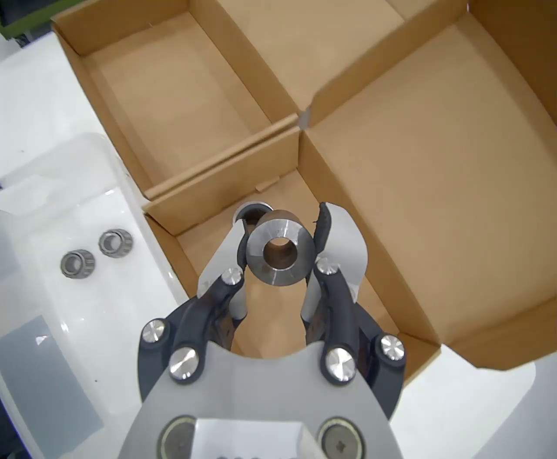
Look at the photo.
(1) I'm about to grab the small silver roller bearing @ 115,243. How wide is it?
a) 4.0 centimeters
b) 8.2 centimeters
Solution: a) 4.0 centimeters
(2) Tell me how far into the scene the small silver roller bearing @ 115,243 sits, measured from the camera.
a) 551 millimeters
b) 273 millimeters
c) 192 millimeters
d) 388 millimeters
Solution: b) 273 millimeters
